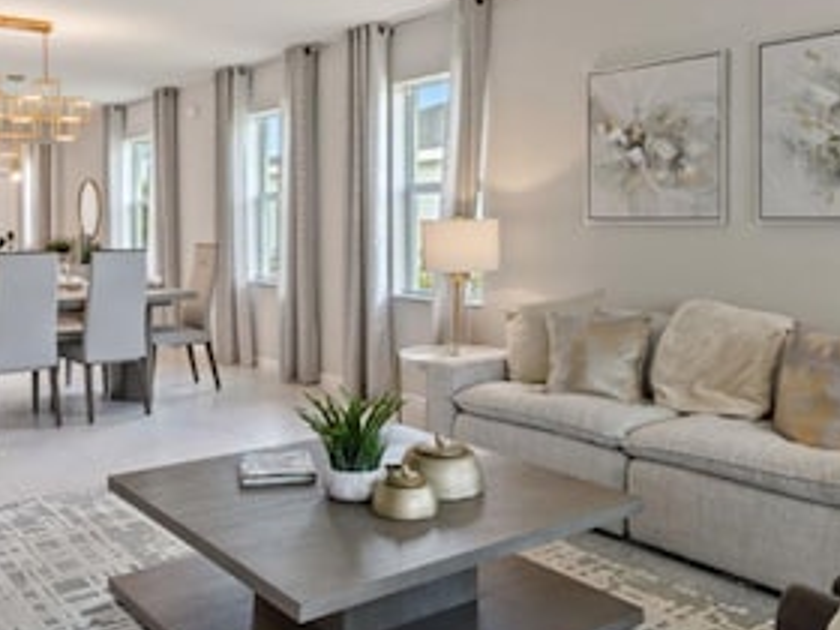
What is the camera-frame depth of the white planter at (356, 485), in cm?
247.3
